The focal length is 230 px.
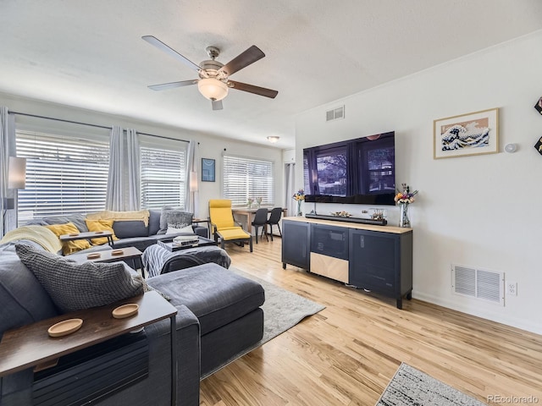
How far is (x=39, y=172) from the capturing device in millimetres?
3547

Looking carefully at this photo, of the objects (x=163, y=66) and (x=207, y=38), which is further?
(x=163, y=66)

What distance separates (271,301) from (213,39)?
2.65 meters

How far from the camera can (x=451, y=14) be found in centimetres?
177

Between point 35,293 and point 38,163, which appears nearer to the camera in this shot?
point 35,293

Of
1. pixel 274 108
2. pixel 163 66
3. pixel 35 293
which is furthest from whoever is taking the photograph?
pixel 274 108

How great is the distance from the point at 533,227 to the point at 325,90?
8.35 feet

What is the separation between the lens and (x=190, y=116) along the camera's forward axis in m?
4.12

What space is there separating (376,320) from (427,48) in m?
2.62

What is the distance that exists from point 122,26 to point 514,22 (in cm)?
316

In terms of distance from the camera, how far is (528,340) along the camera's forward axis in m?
1.94

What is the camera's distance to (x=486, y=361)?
67.0 inches

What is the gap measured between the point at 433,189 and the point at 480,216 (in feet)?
1.59

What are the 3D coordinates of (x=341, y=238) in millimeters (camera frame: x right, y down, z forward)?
(897, 456, 2975)

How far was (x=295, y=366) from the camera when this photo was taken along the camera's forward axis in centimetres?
167

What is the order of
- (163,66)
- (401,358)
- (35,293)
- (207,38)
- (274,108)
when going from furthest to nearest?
(274,108)
(163,66)
(207,38)
(401,358)
(35,293)

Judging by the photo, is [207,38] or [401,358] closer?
[401,358]

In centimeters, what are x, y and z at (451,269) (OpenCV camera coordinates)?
(191, 70, 248)

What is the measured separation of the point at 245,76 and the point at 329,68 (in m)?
0.94

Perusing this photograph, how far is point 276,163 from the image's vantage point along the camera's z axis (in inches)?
279

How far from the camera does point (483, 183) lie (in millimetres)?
2293

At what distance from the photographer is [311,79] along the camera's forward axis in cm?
279

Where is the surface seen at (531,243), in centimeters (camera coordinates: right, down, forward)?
(230, 36, 207)
